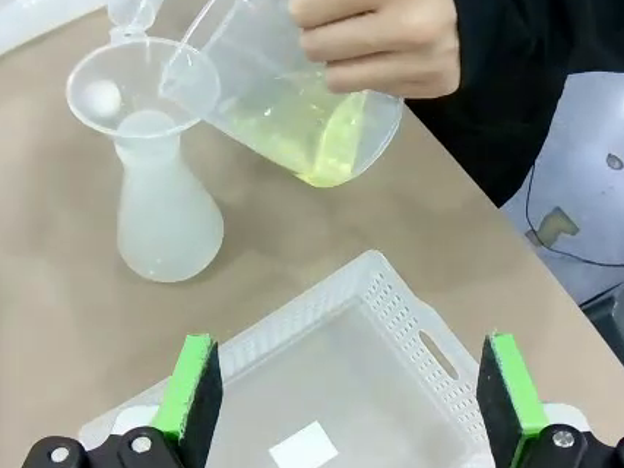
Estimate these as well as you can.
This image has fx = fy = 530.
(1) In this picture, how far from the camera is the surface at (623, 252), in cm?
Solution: 170.0 centimetres
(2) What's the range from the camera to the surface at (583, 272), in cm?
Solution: 164.6 centimetres
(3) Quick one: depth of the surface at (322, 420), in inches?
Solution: 17.8 inches
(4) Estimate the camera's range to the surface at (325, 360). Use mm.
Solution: 479 millimetres
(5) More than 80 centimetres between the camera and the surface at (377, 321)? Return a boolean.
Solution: false
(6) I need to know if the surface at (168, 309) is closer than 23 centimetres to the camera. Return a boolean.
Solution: false
